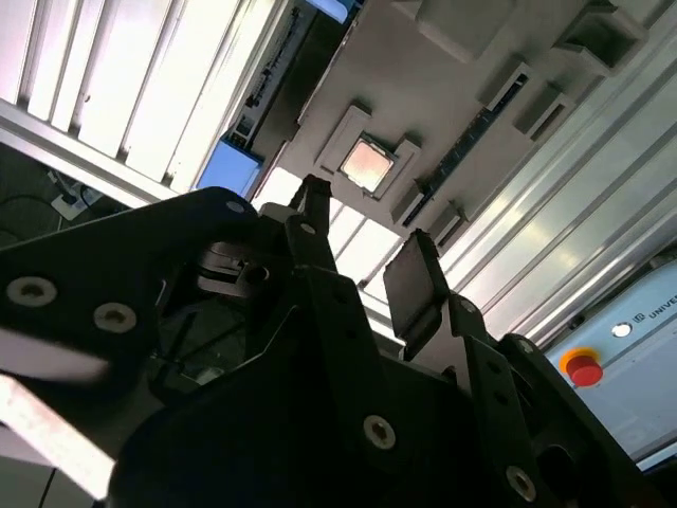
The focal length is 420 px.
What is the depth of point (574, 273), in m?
0.395
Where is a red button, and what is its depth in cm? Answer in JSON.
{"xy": [584, 370], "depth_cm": 38.8}
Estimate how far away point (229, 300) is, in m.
0.102
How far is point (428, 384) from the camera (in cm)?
8.7
